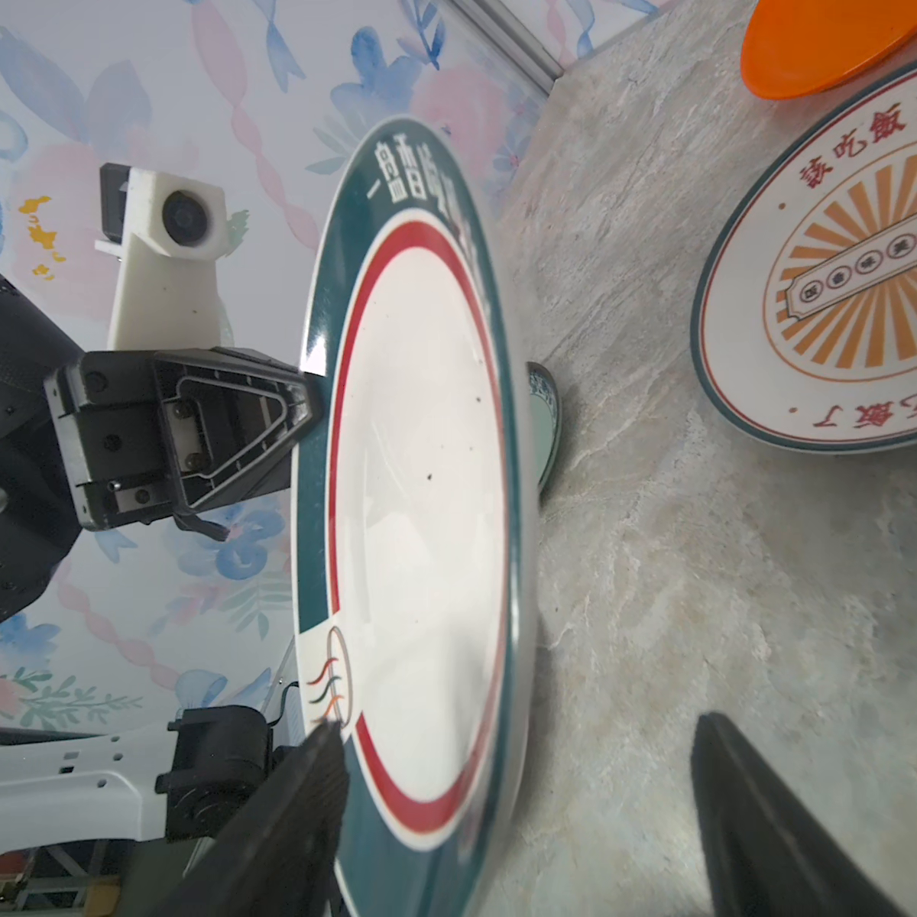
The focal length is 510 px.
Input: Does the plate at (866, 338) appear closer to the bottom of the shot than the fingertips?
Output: no
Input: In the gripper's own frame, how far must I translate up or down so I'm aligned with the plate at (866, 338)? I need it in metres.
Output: up: 0.029
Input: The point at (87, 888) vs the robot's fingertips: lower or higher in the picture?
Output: lower
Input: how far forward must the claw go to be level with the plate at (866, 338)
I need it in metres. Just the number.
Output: 0.173
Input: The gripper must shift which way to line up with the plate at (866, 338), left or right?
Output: right
